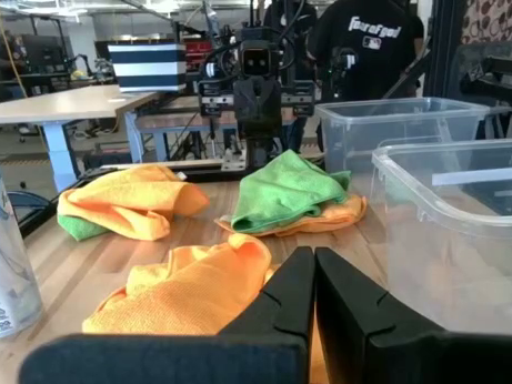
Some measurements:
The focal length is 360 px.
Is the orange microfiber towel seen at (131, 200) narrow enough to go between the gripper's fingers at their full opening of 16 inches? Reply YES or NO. YES
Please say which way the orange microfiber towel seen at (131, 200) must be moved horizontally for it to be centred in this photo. right
